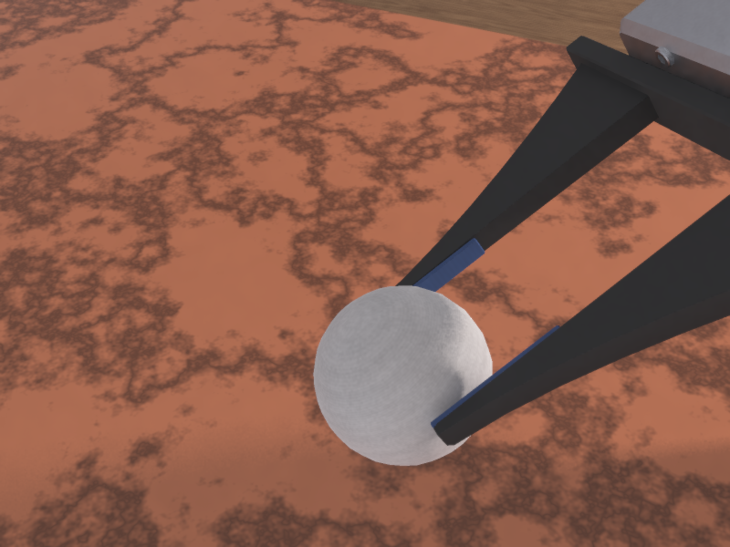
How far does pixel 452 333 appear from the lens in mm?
172

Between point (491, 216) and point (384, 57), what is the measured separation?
2.586ft

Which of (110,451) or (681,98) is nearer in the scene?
(681,98)

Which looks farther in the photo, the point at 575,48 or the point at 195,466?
the point at 195,466

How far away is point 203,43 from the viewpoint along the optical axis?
99.2 centimetres

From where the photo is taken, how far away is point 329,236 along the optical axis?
0.695 m

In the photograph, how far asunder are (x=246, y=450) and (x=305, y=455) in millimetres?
37

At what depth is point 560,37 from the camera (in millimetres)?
2496

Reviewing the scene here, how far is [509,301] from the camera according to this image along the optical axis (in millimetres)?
629

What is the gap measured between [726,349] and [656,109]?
44.0 cm

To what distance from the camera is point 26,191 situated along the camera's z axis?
29.68 inches

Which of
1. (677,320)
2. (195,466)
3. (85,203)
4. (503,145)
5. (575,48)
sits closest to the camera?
(677,320)

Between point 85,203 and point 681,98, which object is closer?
point 681,98

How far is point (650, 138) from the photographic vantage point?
80.8cm

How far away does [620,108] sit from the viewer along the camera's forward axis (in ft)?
0.653

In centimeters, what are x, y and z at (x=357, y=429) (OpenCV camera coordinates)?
(-0.2, 3.2, 17.2)

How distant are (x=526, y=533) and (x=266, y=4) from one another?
2.676ft

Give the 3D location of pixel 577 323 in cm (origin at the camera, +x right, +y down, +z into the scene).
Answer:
(4.1, 1.0, 16.2)

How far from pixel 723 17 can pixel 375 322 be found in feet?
0.325

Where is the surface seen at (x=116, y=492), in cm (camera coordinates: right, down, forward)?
(-15.0, 13.3, 50.2)

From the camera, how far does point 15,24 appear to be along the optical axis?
3.428 feet

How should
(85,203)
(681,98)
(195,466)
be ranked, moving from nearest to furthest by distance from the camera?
1. (681,98)
2. (195,466)
3. (85,203)
